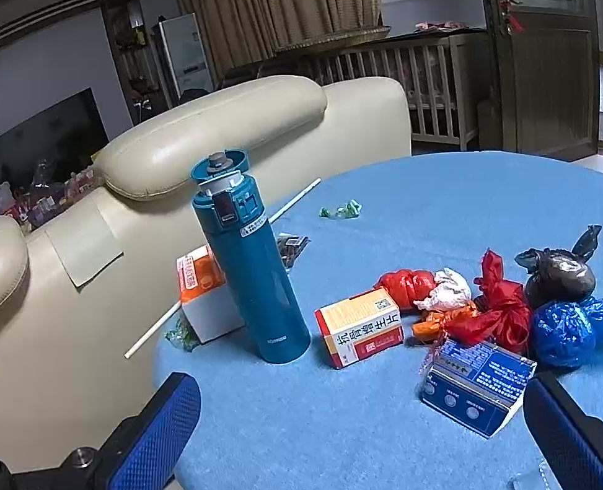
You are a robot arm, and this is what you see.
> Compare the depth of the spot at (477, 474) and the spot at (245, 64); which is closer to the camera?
the spot at (477, 474)
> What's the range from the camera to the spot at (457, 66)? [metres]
approx. 1.84 m
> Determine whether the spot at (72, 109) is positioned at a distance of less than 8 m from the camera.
yes
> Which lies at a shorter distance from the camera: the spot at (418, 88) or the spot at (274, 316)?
the spot at (274, 316)
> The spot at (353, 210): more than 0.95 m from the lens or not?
no
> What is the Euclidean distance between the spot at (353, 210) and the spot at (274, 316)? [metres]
approx. 0.33 m
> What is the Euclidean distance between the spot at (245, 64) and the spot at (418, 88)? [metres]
approx. 2.37 m
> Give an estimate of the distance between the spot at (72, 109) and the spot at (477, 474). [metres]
approx. 4.50 m
